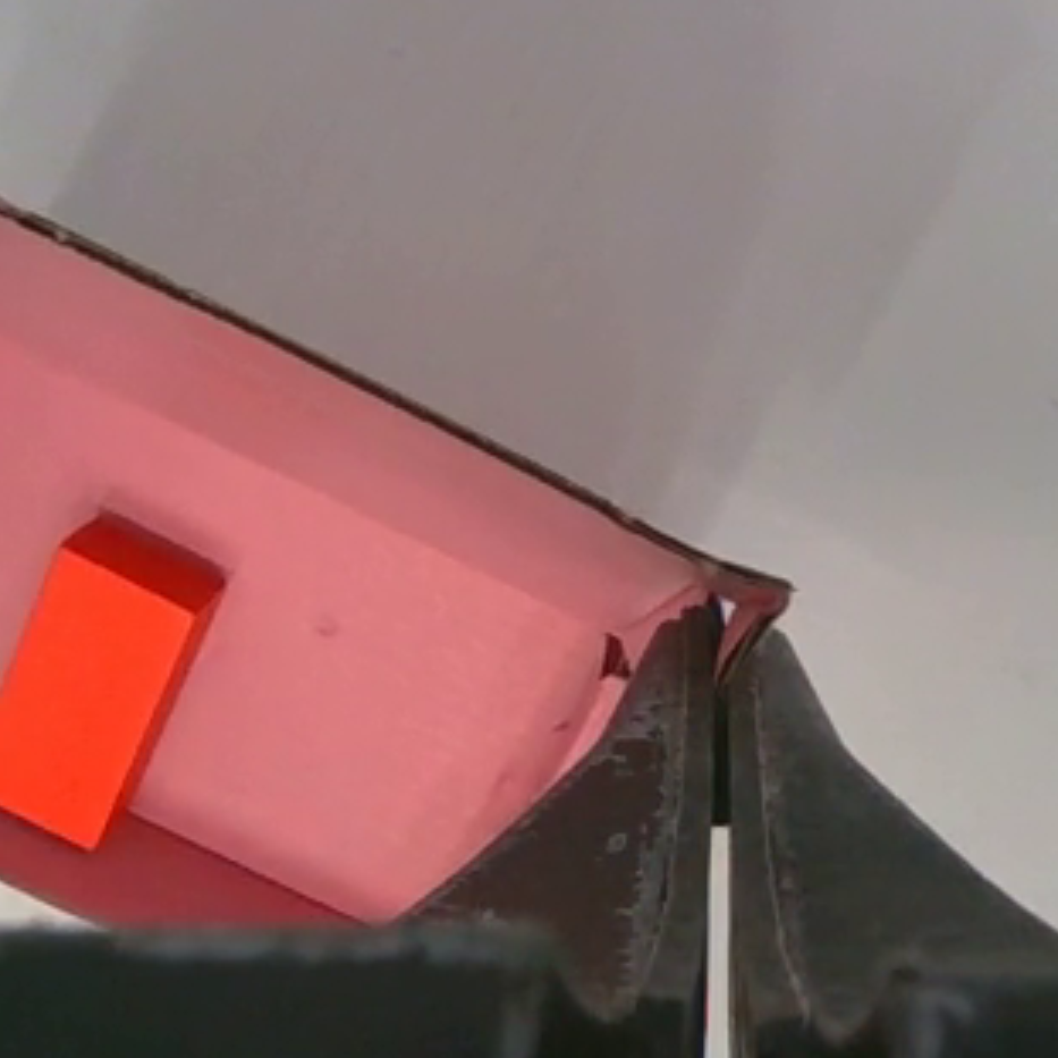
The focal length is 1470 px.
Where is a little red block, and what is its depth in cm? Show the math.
Pixel: (127, 597)
Endpoints: (27, 822), (155, 536)
Apparent size = √((155 - 27)² + (822 - 536)²) = 313 px
True size ≈ 5.2 cm
Distance from the camera = focal length · true size / apparent size = 1470 · 5.2 / 313 = 24.4 cm
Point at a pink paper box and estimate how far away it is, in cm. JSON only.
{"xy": [49, 396], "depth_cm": 24.7}
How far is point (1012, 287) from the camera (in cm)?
27.5
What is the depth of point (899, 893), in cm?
8.1
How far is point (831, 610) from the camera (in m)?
0.271
